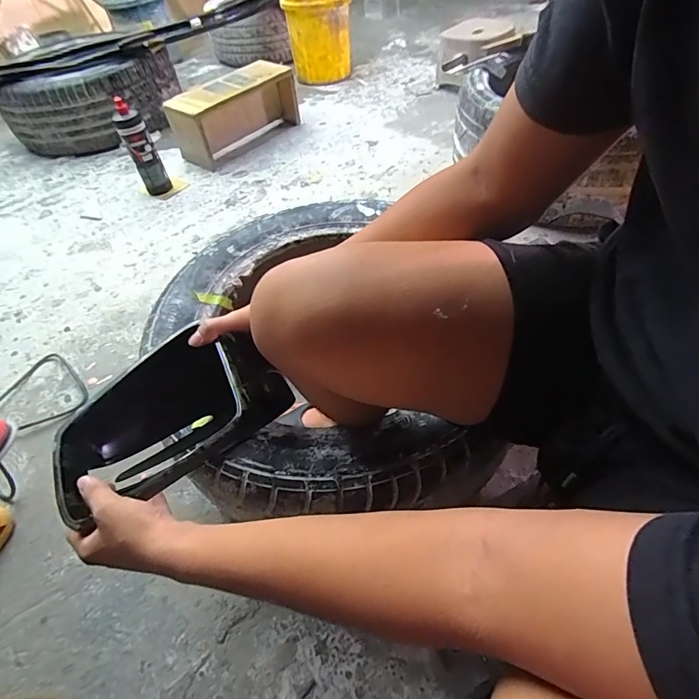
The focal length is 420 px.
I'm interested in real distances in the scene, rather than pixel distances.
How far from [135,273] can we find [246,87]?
0.76 m

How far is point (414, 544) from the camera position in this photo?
24.4 cm

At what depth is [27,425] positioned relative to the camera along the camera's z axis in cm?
82.8

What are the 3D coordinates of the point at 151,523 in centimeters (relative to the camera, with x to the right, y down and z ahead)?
(-15.6, 13.8, 33.3)

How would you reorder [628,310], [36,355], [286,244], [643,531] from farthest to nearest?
[36,355] > [286,244] > [628,310] > [643,531]

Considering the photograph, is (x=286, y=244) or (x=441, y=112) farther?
(x=441, y=112)

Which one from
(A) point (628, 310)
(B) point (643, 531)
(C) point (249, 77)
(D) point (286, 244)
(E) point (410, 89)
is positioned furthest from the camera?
(E) point (410, 89)

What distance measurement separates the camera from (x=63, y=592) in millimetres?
634

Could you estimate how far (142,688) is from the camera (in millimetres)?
549

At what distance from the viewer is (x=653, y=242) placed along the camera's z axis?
262 mm

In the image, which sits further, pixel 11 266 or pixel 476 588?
pixel 11 266

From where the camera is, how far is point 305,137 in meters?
1.58

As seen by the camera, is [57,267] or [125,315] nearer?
[125,315]

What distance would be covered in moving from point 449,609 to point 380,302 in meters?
0.19

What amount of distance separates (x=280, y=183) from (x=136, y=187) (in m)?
0.52

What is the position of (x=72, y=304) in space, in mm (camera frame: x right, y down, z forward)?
(-699, -115, 1067)

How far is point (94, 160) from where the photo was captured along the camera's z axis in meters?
1.61

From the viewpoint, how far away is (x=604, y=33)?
8.95 inches

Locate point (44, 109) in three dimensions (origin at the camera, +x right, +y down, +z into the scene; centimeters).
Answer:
(-107.6, -84.7, 148.8)

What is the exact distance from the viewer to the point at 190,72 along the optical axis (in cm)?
224.2

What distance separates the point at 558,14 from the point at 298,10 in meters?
1.85

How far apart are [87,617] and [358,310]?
64.9 centimetres

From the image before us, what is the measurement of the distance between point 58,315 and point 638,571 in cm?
122.3
